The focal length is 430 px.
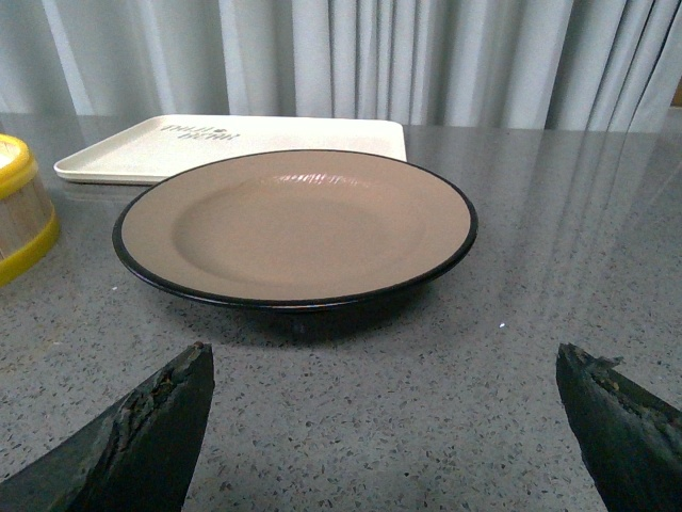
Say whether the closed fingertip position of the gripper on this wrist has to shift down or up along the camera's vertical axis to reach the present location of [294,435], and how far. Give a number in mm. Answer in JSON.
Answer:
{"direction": "down", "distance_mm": 53}

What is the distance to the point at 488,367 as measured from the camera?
0.22m

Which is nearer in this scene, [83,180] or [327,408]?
[327,408]

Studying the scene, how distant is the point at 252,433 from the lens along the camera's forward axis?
0.606 ft

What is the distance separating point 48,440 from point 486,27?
68.3 centimetres

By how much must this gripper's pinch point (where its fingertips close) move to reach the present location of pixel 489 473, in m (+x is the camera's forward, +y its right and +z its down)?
(0.069, 0.052, 0.063)

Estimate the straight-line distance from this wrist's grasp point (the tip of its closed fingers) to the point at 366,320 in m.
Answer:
0.15

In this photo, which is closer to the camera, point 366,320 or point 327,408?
point 327,408

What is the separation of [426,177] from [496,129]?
414 mm

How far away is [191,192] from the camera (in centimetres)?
31.0

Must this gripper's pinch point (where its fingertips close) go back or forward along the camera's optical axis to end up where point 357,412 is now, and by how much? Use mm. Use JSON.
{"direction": "forward", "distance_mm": 94}

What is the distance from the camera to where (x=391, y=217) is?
31.4 cm

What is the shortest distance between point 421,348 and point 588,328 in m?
0.10

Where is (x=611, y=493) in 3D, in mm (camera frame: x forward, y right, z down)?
(82, 53, 45)

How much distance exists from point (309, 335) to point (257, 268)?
63 millimetres

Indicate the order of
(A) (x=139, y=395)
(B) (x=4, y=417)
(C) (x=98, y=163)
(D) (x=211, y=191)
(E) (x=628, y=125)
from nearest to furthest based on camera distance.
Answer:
(A) (x=139, y=395)
(B) (x=4, y=417)
(D) (x=211, y=191)
(C) (x=98, y=163)
(E) (x=628, y=125)

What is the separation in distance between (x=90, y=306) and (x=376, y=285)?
0.601ft

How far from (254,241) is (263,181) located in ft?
0.23

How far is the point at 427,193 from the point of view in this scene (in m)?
0.31

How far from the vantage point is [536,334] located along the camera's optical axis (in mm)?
245

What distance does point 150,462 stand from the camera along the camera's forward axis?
0.240ft

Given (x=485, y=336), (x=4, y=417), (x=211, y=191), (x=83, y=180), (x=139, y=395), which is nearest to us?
(x=139, y=395)

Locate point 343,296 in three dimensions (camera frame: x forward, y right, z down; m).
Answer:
(0.192, 0.001, 0.016)

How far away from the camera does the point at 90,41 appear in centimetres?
67.4

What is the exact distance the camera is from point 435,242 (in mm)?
251

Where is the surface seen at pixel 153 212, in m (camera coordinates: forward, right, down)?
(0.276, -0.123, -0.032)

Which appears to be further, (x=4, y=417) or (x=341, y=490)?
(x=4, y=417)
